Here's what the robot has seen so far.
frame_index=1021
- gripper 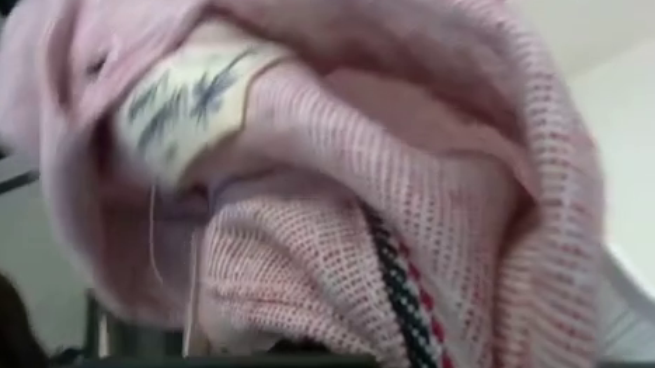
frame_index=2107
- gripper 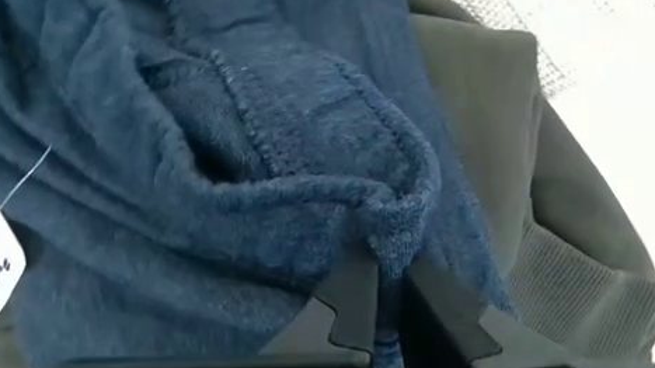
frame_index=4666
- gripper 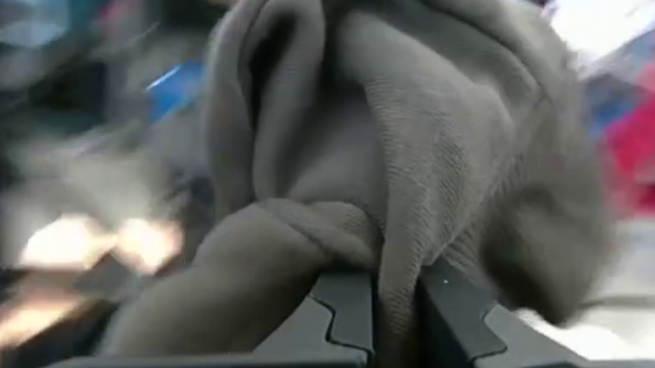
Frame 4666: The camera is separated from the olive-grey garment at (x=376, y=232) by 0.09 metres.
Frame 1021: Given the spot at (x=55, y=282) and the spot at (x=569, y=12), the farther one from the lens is the spot at (x=55, y=282).
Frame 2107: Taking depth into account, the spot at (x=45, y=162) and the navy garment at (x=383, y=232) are 0.10 metres apart.
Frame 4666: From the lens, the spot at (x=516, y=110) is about 0.11 metres away.
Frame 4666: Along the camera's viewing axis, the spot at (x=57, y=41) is 2.16 metres out.
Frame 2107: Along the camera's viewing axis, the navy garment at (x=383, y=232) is 0.10 metres out.
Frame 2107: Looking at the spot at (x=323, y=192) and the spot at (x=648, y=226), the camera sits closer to the spot at (x=323, y=192).
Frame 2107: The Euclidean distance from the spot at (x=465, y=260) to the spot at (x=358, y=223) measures 0.03 metres.
